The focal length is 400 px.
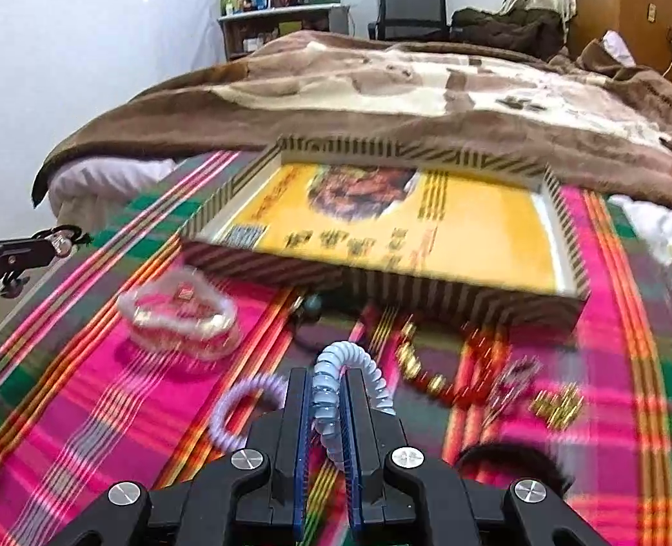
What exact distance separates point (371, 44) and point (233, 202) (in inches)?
61.93

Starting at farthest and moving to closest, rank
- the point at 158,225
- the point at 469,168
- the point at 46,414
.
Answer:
the point at 469,168 > the point at 158,225 > the point at 46,414

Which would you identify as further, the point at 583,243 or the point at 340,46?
the point at 340,46

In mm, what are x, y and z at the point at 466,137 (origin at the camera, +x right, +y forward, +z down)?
(246, 687, -254)

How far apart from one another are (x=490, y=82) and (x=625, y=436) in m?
1.141

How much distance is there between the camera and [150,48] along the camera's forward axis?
1.574m

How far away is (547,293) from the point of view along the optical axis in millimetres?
239

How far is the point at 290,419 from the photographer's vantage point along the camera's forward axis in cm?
8.7

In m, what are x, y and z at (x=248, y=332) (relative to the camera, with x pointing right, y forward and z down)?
(-0.061, 0.273, 0.042)

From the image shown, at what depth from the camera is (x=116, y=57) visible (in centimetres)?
138.6

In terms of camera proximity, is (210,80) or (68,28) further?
(68,28)

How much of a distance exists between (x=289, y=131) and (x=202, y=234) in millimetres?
410

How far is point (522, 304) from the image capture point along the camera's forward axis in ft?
0.824

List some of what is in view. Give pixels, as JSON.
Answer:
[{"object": "lilac spiral hair tie", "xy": [240, 403]}]

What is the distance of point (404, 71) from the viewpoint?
3.163ft

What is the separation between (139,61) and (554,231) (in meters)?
1.912

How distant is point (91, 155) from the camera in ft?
2.033

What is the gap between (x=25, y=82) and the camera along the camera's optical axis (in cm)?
98.0
